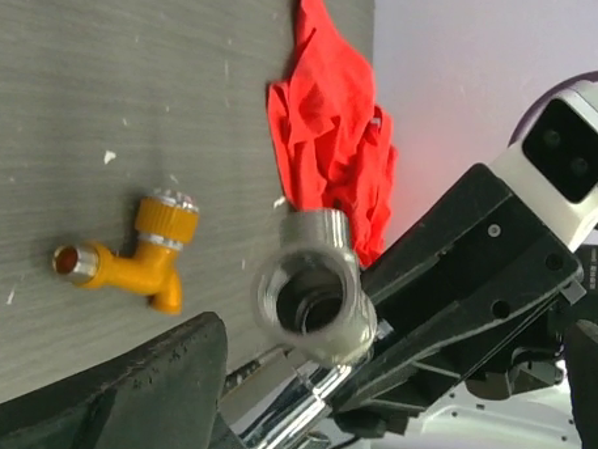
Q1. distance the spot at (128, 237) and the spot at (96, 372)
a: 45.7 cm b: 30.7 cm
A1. b

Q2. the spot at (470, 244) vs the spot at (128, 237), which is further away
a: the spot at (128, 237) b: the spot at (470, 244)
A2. a

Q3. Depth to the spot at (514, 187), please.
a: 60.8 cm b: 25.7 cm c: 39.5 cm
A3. b

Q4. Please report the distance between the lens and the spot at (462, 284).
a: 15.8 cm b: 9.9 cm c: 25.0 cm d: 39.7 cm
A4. c

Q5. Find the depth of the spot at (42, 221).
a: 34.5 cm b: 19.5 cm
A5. a

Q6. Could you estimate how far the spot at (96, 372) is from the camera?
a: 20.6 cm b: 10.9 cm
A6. b

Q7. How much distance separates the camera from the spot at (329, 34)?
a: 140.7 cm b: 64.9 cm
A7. b

